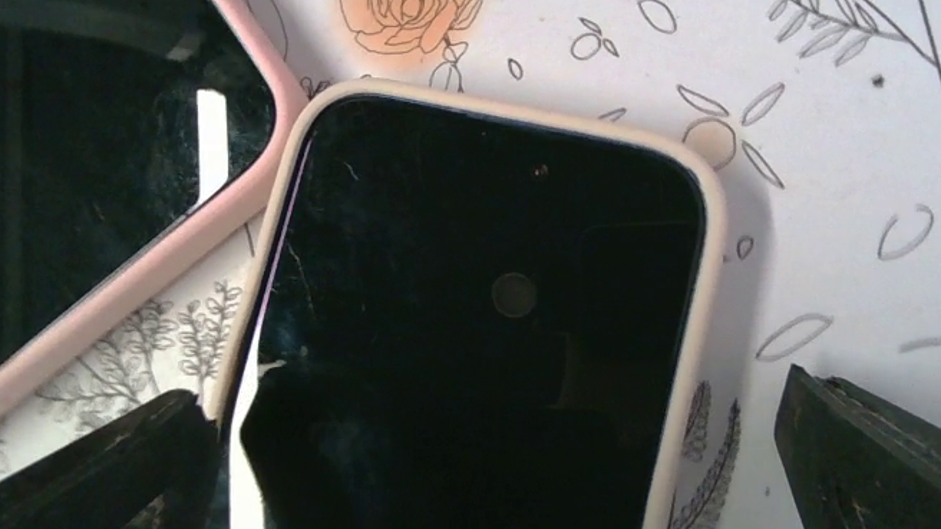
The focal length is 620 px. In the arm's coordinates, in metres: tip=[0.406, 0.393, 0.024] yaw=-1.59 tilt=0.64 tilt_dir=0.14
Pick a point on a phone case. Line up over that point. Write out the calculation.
Phone case: pixel (165, 260)
Going straight down, the gripper lands at: (509, 419)
Gap right in the image ≈ -0.065 m
Gap up in the image ≈ 0.027 m
Image right, in the arm's axes = (cos(yaw), sin(yaw)) = (cos(-1.59), sin(-1.59)) = (-0.019, -1.000)
Image up, in the arm's axes = (-sin(yaw), cos(yaw)) = (1.000, -0.019)
Move = gap right × image right + gap up × image up = -0.065 × (-0.019, -1.000) + 0.027 × (1.000, -0.019) = (0.028, 0.064) m
New position = tip + move = (0.406, 0.393) + (0.028, 0.064) = (0.434, 0.457) m
Length of the move = √(0.028² + 0.064²) = 0.070 m
Lined up already (within 0.02 m)? 0.070 ≥ 0.02, so no
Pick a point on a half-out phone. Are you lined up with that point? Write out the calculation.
Half-out phone: pixel (474, 314)
Going straight down, the gripper lands at: (509, 419)
Gap right in the image ≈ -0.005 m
Gap up in the image ≈ 0.017 m
Image right, in the arm's axes = (cos(yaw), sin(yaw)) = (cos(-1.59), sin(-1.59)) = (-0.019, -1.000)
Image up, in the arm's axes = (-sin(yaw), cos(yaw)) = (1.000, -0.019)
Move = gap right × image right + gap up × image up = -0.005 × (-0.019, -1.000) + 0.017 × (1.000, -0.019) = (0.017, 0.005) m
New position = tip + move = (0.406, 0.393) + (0.017, 0.005) = (0.423, 0.398) m
Length of the move = √(0.017² + 0.005²) = 0.018 m
Lined up (within 0.02 m)? 0.018 < 0.02, so yes
